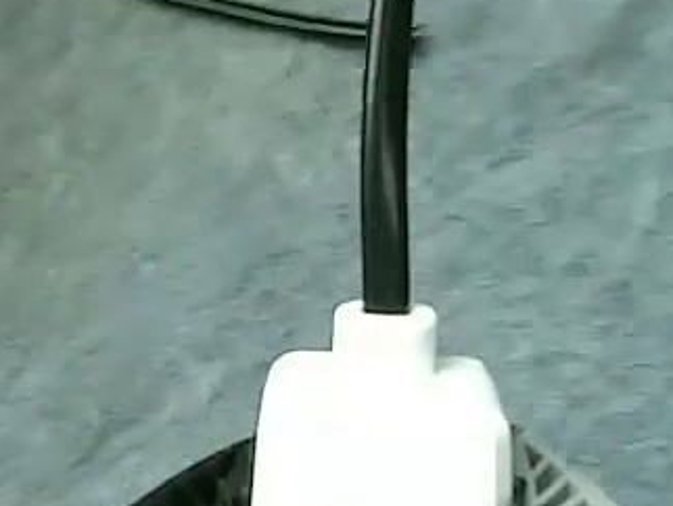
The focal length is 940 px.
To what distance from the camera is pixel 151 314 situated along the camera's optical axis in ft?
0.82

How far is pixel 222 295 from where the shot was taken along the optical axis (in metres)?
0.24

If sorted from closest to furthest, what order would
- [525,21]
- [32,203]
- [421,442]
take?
[421,442], [525,21], [32,203]

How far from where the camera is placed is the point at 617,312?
227mm

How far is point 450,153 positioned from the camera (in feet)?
0.74

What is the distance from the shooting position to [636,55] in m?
0.21

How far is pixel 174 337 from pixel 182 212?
34mm

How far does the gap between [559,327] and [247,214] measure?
0.08 meters

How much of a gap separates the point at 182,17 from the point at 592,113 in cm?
9.9

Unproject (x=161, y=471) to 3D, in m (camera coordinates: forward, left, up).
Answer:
(0.258, 0.049, -0.061)

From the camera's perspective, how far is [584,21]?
21.6 cm

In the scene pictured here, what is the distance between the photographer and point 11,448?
264 mm

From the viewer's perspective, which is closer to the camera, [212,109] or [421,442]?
[421,442]

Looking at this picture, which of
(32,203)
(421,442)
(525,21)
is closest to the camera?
(421,442)

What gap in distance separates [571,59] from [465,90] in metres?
0.02

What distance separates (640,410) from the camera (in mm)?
231

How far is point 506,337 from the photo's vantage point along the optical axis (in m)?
0.23

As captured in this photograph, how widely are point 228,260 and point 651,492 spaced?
0.12m

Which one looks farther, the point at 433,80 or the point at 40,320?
the point at 40,320

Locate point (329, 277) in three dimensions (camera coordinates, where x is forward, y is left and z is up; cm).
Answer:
(23.8, 0.2, -0.6)

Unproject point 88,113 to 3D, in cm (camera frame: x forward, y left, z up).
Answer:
(24.1, 6.2, 3.5)

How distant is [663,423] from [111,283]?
145 millimetres
